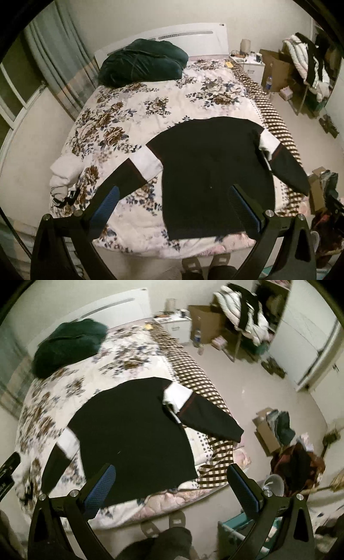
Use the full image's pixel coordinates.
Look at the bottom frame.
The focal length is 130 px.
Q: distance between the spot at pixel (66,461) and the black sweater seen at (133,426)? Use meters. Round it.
Close to 0.41m.
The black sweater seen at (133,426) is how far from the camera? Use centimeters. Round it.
I'd estimate 57cm.
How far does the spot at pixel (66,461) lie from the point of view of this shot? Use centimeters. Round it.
Looks like 51cm.
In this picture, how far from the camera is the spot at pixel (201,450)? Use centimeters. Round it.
The camera is 53cm from the spot at pixel (201,450).
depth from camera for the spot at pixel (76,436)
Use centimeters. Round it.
56cm.
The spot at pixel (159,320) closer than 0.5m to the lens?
No.
